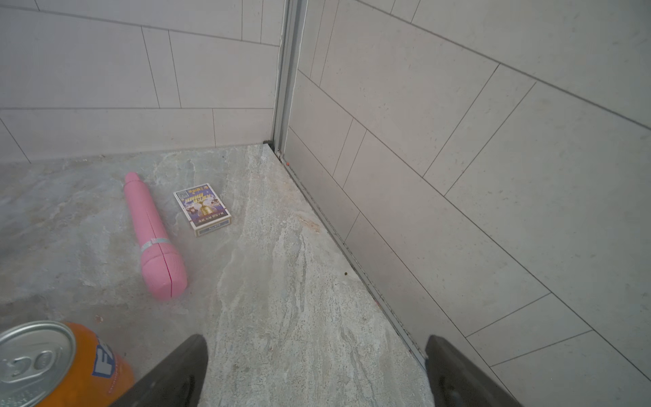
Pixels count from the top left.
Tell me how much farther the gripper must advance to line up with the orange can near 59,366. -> Roughly 1 inch
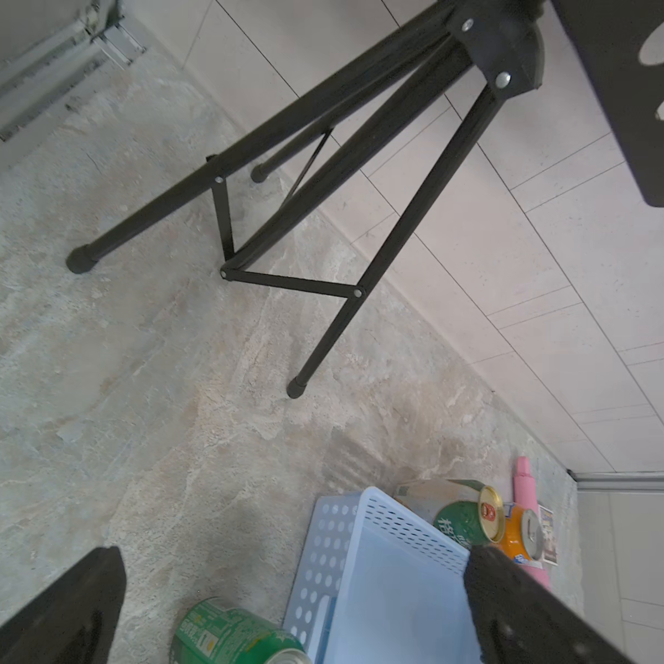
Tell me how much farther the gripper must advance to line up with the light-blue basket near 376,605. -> Roughly 7 inches
